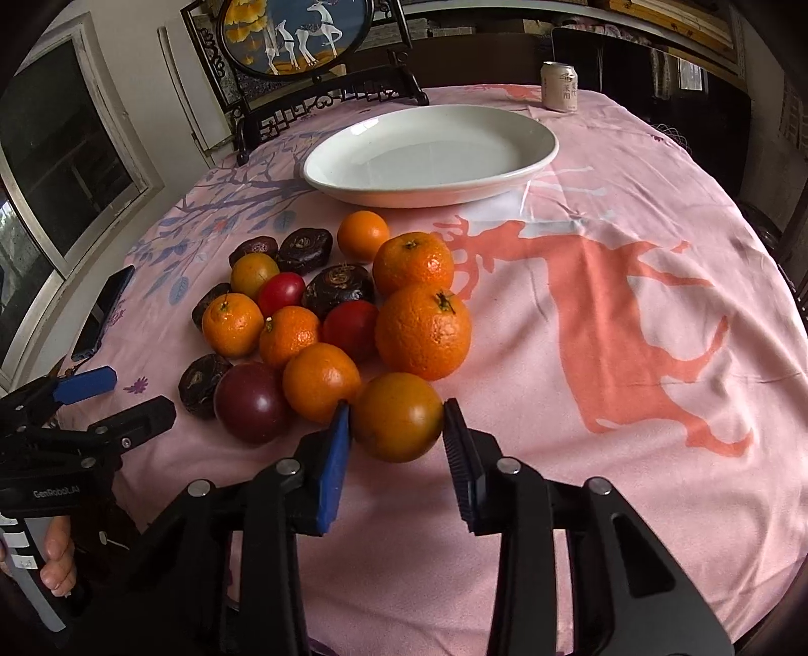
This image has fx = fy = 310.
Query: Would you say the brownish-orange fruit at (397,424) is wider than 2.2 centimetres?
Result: Yes.
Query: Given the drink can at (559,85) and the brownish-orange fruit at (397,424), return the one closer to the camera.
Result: That's the brownish-orange fruit.
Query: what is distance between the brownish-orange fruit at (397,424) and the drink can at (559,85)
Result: Around 21.8 inches.
